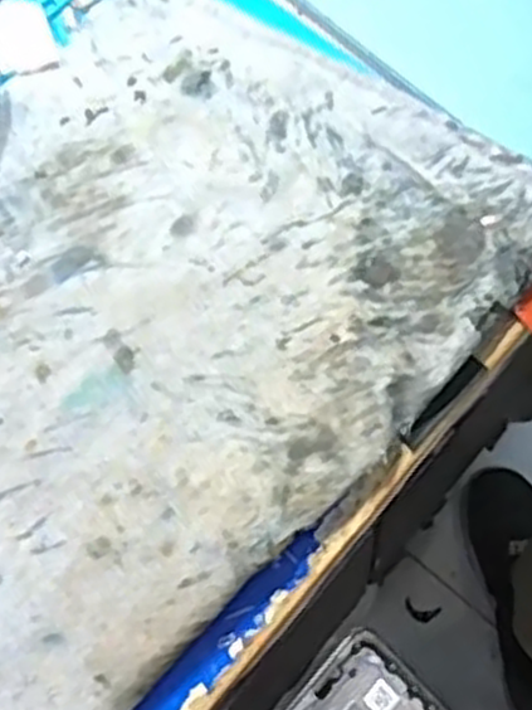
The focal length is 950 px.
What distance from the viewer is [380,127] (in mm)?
345

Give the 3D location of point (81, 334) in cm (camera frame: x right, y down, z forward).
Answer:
(-6.3, -0.7, 33.4)

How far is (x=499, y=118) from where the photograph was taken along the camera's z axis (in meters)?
0.346

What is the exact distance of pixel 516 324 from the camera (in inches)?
13.07

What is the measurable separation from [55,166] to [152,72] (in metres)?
0.052

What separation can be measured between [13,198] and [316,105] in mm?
114

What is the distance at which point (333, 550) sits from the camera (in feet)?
1.019

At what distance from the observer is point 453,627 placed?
3.481 feet

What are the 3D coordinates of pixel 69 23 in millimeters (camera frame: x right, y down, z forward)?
(-73, -125, 374)

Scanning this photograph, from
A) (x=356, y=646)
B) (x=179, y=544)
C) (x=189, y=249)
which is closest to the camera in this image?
(x=356, y=646)

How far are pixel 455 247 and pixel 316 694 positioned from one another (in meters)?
0.157

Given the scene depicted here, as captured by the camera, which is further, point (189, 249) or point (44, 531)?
point (189, 249)

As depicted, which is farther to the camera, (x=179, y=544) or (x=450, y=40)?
(x=450, y=40)

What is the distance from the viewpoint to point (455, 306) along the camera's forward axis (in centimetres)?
32.3

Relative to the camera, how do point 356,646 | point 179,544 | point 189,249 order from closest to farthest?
point 356,646
point 179,544
point 189,249

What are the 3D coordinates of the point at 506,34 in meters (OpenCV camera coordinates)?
(0.091, -0.121, 0.359)

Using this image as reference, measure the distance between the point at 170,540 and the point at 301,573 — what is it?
44mm

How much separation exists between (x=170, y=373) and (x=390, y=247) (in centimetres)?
8.8

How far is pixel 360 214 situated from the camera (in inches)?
13.17

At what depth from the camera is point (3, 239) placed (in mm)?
349

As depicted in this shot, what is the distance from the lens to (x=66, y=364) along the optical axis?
1.085ft

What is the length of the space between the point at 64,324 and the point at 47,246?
0.031m

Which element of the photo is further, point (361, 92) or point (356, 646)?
point (361, 92)
